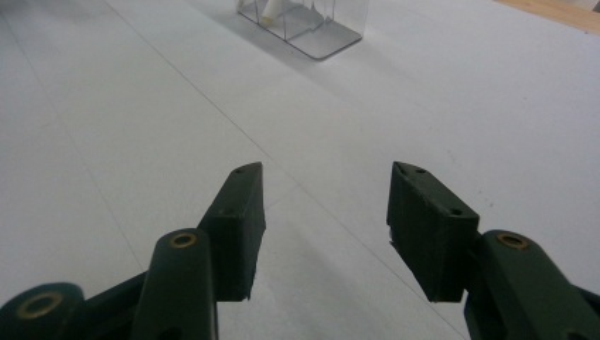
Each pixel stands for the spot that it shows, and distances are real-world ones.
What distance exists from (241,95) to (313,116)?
59 mm

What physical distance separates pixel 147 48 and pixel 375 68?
0.667 feet

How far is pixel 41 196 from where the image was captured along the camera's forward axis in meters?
0.18

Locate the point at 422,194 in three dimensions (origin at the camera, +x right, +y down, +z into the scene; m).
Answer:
(0.032, 0.007, 0.081)

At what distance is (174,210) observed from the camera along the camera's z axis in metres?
0.17

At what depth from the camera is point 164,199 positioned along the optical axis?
0.586 ft

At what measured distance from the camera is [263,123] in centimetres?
21.4

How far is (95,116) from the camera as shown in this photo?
0.22 m

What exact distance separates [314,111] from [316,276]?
11.7 cm

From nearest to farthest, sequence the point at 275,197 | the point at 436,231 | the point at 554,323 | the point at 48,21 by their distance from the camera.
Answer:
1. the point at 554,323
2. the point at 436,231
3. the point at 275,197
4. the point at 48,21

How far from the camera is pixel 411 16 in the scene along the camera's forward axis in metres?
0.30

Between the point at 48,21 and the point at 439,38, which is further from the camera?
the point at 48,21

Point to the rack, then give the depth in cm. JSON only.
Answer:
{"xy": [312, 24], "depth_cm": 26.6}

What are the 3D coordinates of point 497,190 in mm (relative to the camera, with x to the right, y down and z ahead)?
(114, 12, 176)

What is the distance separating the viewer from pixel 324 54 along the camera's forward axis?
0.26m

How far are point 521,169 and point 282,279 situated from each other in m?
0.16

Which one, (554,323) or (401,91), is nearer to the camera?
(554,323)

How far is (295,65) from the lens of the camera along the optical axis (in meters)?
0.25
